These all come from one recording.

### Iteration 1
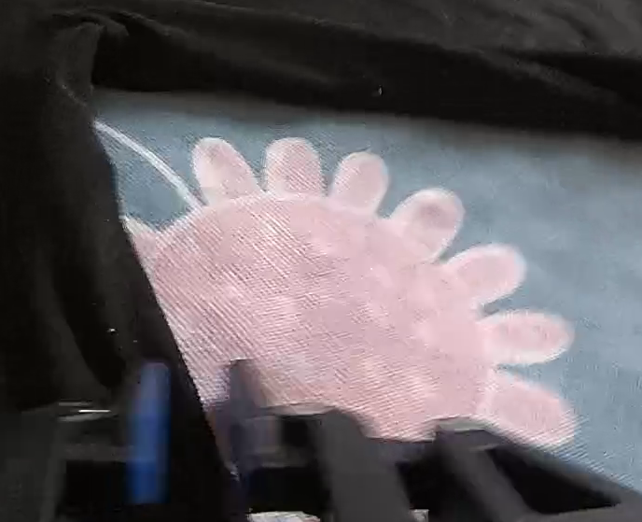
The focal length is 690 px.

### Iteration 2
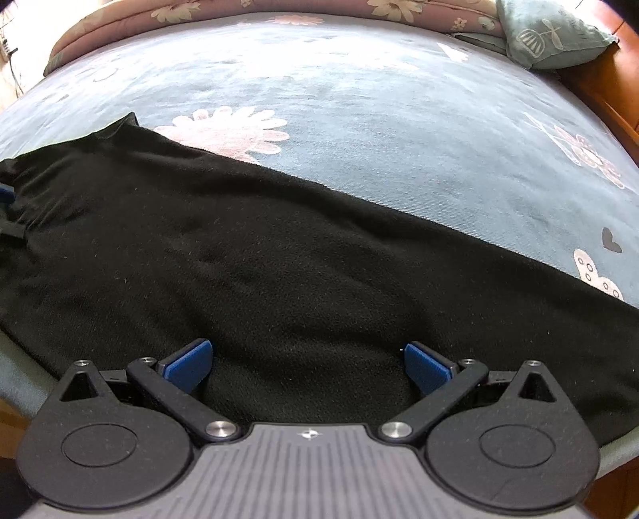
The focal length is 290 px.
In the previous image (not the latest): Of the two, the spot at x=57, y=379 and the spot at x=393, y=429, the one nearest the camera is the spot at x=57, y=379.
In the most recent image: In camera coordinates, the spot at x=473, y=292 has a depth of thirteen centimetres.
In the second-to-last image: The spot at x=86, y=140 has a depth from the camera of nineteen centimetres.
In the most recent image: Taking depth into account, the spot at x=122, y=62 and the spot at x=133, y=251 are sixty-four centimetres apart.
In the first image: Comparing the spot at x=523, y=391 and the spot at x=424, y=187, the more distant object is the spot at x=424, y=187.
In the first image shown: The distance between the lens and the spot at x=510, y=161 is twenty-three centimetres.
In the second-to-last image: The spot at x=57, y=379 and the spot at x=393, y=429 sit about eight centimetres from each other.
